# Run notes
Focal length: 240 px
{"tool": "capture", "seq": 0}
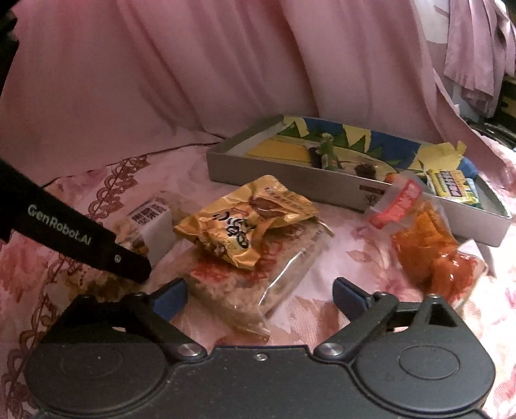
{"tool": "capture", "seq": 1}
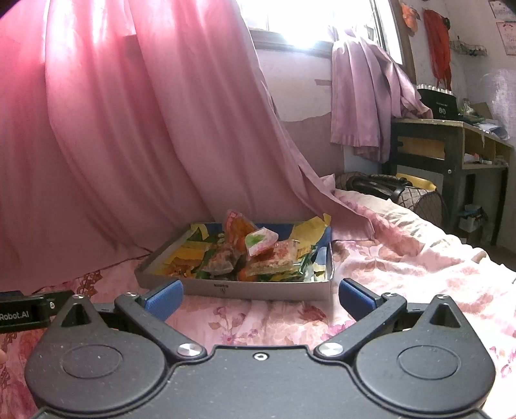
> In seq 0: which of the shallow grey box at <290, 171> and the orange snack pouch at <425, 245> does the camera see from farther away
shallow grey box
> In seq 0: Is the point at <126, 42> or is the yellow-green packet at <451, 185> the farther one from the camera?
point at <126, 42>
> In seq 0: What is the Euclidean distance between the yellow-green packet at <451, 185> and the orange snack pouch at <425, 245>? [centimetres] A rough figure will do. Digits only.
14
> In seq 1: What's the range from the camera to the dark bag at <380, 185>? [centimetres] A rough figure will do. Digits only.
63
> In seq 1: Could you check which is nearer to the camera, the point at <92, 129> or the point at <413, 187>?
point at <92, 129>
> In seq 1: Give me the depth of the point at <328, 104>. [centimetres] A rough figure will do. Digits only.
76
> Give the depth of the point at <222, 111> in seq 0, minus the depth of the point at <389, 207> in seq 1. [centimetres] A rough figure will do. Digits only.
-8
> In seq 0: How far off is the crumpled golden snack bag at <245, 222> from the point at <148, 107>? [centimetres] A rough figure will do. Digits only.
39
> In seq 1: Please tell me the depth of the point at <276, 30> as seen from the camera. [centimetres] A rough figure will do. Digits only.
64
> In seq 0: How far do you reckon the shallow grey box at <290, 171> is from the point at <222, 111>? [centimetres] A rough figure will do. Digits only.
26
